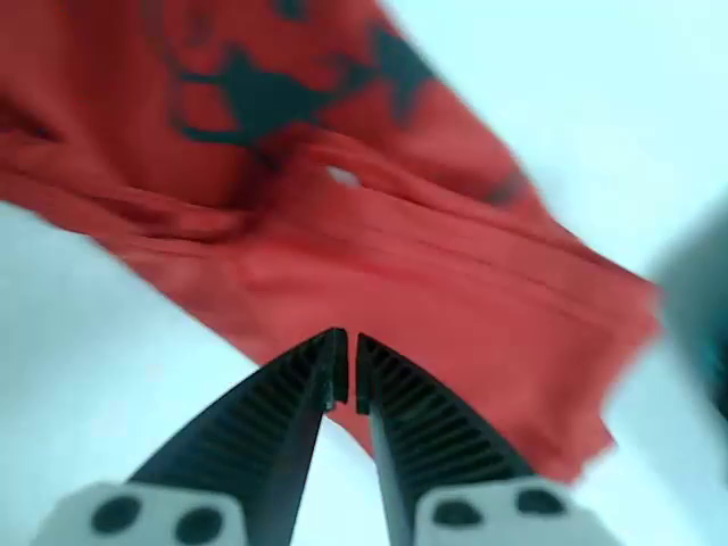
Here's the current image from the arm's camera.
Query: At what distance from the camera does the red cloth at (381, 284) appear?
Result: 0.172m
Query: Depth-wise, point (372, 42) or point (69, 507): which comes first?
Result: point (69, 507)
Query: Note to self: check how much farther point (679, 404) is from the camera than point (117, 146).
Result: 0.042m
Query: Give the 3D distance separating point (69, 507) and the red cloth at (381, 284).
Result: 0.114m
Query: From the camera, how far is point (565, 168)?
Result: 0.173m
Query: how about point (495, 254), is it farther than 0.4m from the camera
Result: no
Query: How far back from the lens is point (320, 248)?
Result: 0.164m
